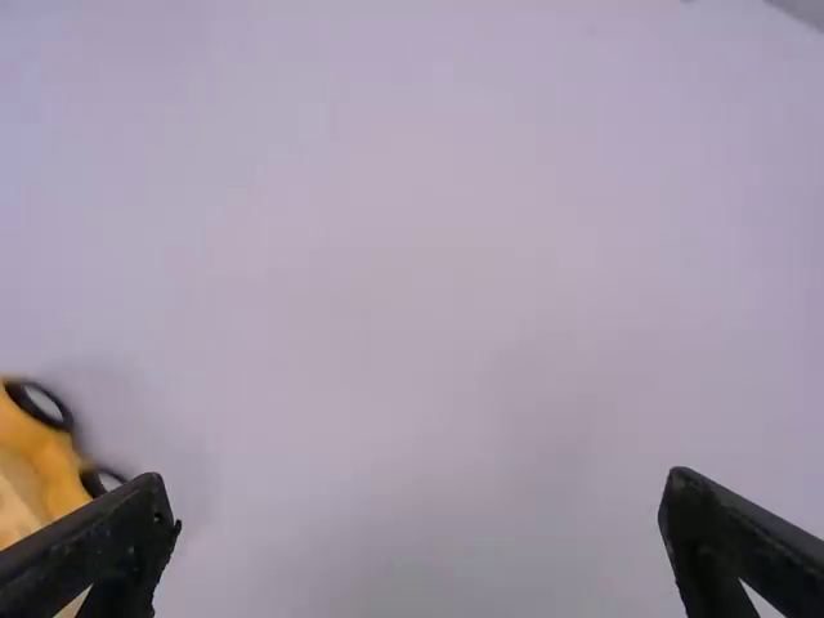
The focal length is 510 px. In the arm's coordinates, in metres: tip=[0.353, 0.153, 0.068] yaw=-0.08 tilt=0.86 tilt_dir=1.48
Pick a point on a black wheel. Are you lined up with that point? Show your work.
Black wheel: pixel (18, 389)
Where the gripper would land if it went straight down: (416, 517)
Offset right in the picture ≈ -0.148 m
Offset up in the picture ≈ 0.043 m
Picture right, in the arm's axes = (cos(yaw), sin(yaw)) = (cos(-0.08), sin(-0.08)) = (0.997, -0.080)
Picture up, in the arm's axes = (-sin(yaw), cos(yaw)) = (0.080, 0.997)
Move = offset right · picture right + offset up · picture up = -0.148 · (0.997, -0.080) + 0.043 · (0.080, 0.997) = (-0.144, 0.055) m
Target = tip + move = (0.353, 0.153) + (-0.144, 0.055) = (0.209, 0.208) m
Length of the move = √((-0.144)² + 0.055²) = 0.154 m
Lined up (within 0.02 m)? 0.154 ≥ 0.02, so no
